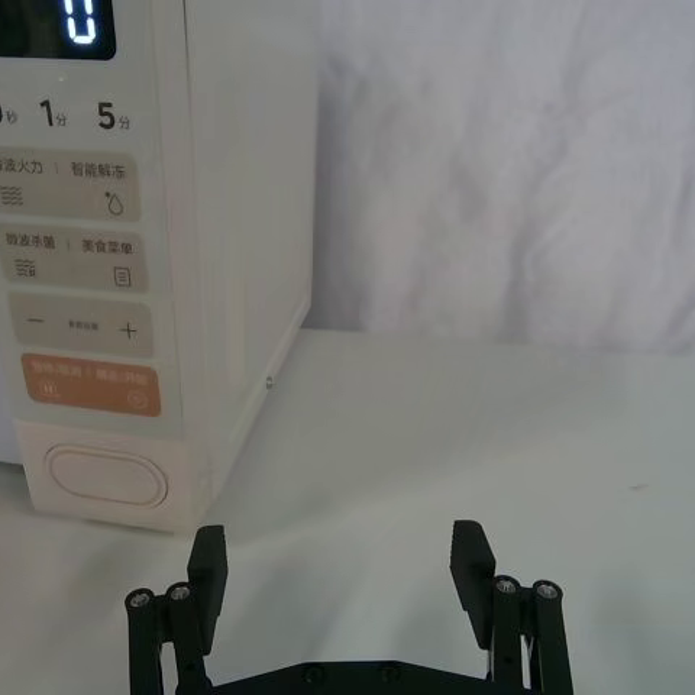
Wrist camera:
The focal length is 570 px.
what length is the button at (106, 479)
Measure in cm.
5.6 cm
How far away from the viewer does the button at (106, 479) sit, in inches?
9.9 in
